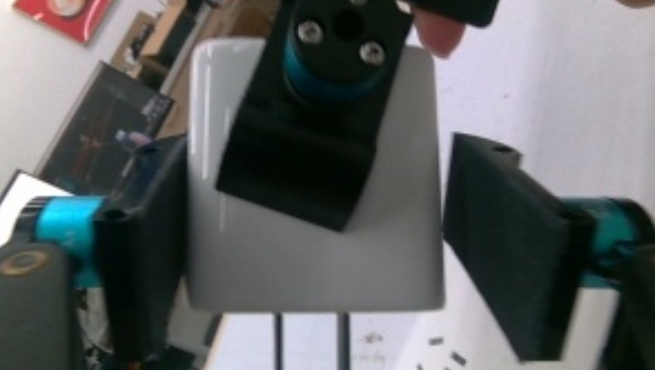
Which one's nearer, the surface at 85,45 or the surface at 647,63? surface at 647,63
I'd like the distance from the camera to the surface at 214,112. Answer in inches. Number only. 4
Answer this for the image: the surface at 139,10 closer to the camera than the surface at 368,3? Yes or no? no
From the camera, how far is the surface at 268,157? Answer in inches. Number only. 3
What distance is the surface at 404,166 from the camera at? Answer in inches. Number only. 3
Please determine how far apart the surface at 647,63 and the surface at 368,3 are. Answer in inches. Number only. 7
